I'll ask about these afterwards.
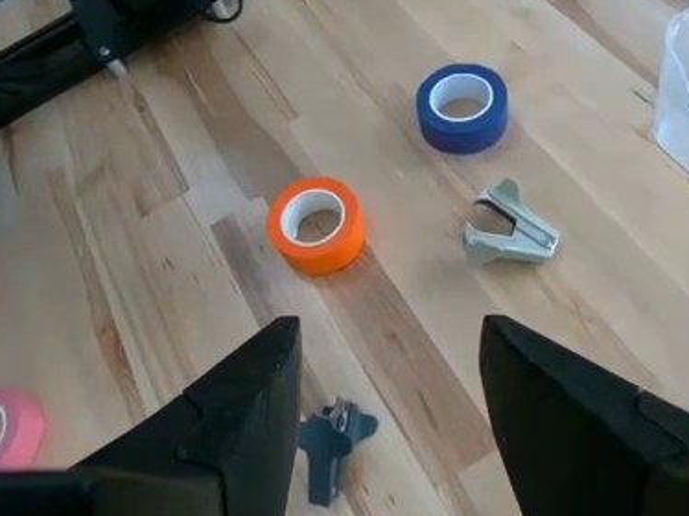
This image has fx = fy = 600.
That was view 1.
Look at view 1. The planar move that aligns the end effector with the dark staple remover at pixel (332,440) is 0.017 meters to the left and 0.151 meters down.
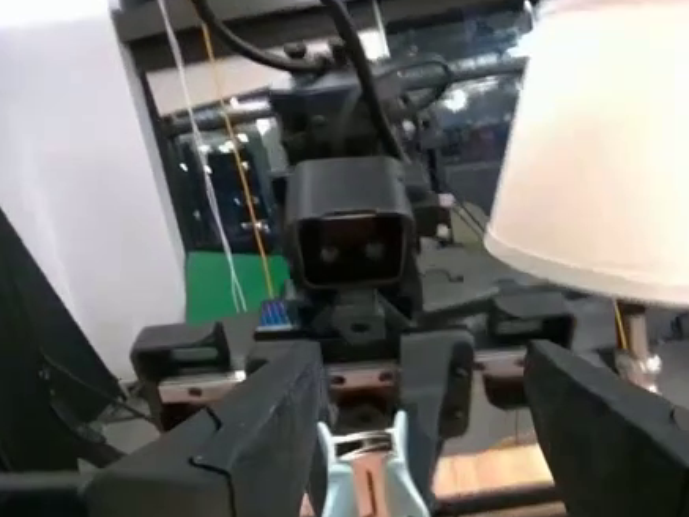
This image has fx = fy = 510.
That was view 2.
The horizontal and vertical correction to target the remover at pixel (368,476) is 0.015 meters to the left and 0.051 meters down.
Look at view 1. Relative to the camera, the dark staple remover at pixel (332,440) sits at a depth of 0.307 meters.
